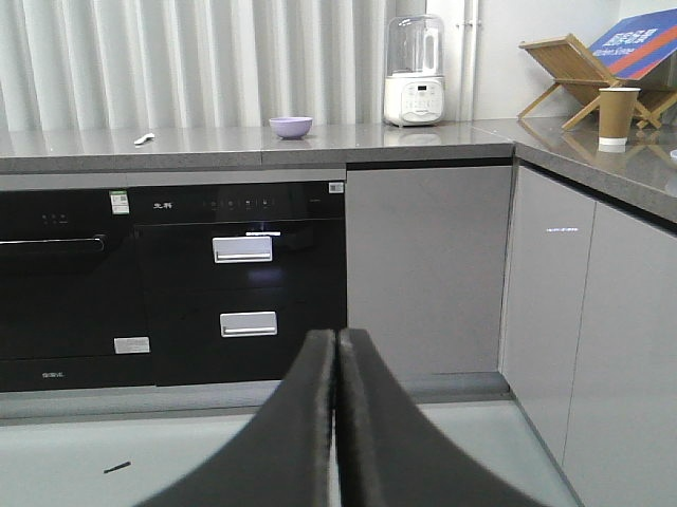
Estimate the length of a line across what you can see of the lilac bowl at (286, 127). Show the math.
Real span ≈ 12.4 cm
Edge pixels: (271, 127), (310, 127)
Span in pixels = 310 − 271 = 39 px
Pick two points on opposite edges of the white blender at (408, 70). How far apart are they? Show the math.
Real span ≈ 19.5 cm
Edge pixels: (386, 70), (442, 70)
Span in pixels = 442 − 386 = 56 px
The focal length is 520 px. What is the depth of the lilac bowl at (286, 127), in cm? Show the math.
Distance = focal length × real span / span in pixels = 520 × 12.4 / 39 = 165.3 cm
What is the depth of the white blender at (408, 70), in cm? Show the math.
Distance = focal length × real span / span in pixels = 520 × 19.5 / 56 = 181.1 cm
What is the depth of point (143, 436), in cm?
157.2
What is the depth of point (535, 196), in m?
1.329
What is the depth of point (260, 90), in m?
1.924
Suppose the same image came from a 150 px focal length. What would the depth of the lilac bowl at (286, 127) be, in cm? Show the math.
Distance = focal length × real span / span in pixels = 150 × 12.4 / 39 = 47.7 cm
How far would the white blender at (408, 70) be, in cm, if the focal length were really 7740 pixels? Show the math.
Distance = focal length × real span / span in pixels = 7740 × 19.5 / 56 = 2695.2 cm
